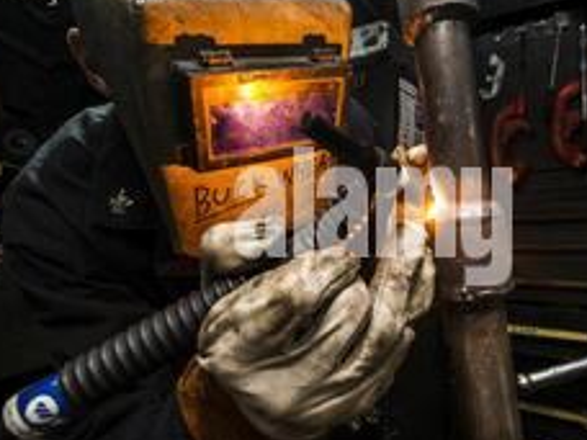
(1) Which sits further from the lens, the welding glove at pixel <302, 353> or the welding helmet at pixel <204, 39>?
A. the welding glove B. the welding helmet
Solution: B.
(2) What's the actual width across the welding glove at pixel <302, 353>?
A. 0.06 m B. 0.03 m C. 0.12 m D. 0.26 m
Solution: C.
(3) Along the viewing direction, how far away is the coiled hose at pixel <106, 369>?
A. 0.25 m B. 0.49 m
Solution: B.
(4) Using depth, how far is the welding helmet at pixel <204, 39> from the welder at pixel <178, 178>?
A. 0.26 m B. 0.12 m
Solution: B.
